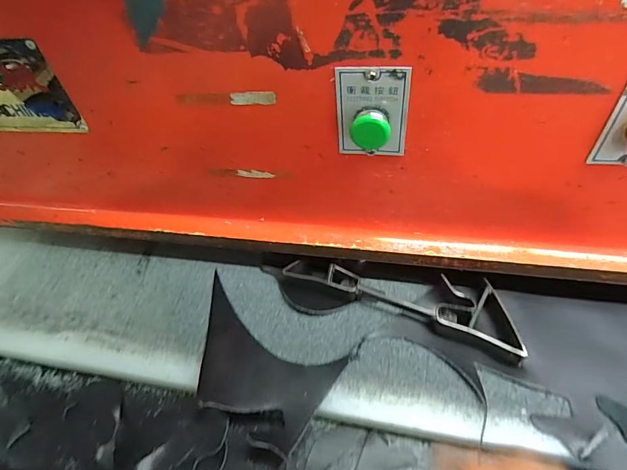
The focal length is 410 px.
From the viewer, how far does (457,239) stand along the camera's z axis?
0.46 metres

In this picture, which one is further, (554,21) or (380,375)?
(380,375)

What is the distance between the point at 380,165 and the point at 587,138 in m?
0.17

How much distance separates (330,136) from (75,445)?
0.44 metres

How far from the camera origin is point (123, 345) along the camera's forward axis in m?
0.50

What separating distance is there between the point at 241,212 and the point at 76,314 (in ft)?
0.84

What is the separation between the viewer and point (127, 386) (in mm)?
505

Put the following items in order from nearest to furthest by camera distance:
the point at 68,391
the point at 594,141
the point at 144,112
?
1. the point at 594,141
2. the point at 144,112
3. the point at 68,391

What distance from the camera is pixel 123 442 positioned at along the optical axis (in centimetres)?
45.3

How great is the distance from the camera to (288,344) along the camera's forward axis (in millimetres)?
485

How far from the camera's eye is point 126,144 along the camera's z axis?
0.44 meters

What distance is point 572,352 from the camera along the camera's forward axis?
0.46m

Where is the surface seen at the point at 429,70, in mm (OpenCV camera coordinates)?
(90, -128, 311)

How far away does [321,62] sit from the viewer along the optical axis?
0.32 meters

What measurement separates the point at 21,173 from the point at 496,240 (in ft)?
1.96

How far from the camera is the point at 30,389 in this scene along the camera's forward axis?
507 millimetres

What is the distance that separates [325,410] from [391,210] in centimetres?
22.2

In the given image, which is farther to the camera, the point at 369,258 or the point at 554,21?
the point at 369,258

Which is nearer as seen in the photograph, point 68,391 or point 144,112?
point 144,112

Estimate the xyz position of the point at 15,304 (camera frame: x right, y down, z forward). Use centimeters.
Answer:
(-39.6, 9.2, 54.1)

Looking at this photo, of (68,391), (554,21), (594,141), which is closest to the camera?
(554,21)

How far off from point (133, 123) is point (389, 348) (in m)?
0.37

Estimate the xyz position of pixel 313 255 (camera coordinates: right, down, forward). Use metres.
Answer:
(-0.001, 0.025, 0.505)
